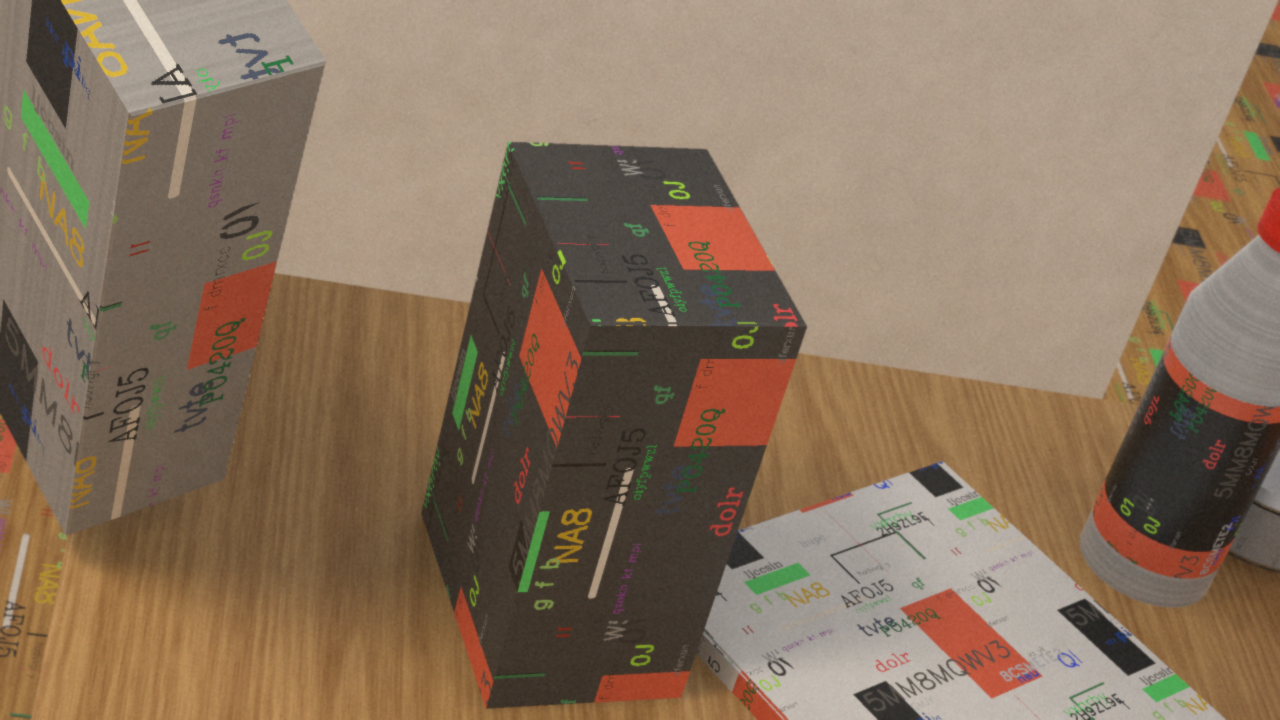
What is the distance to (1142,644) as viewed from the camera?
842mm

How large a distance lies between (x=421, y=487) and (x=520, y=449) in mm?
123

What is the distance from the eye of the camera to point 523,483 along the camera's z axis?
2.354 ft

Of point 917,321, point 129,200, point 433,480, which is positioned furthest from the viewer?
point 917,321

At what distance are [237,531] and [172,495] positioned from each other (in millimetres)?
33

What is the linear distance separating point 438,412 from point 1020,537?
22.4 cm

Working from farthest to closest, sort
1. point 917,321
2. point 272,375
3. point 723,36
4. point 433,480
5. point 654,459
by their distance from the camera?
point 917,321 > point 723,36 > point 272,375 > point 433,480 > point 654,459

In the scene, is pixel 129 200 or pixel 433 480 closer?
pixel 129 200

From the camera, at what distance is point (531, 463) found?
710 millimetres

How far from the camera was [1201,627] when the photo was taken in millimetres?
875

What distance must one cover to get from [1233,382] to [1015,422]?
0.147m

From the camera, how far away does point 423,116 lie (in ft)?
4.254

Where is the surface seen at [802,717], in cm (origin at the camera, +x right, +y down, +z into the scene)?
(5.4, 11.8, 76.9)

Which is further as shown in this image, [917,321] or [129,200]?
[917,321]

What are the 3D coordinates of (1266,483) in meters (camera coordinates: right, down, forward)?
(0.242, 0.048, 0.898)

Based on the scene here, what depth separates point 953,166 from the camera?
4.393 ft

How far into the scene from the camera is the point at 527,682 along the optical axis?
75.0 cm

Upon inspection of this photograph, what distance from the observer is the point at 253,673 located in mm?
742

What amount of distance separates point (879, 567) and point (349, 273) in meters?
0.589

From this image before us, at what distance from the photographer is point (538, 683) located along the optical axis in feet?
2.468

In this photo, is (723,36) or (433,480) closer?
(433,480)

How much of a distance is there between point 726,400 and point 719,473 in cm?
3.0

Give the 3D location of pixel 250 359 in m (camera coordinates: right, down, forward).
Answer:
(-0.121, 0.000, 0.724)
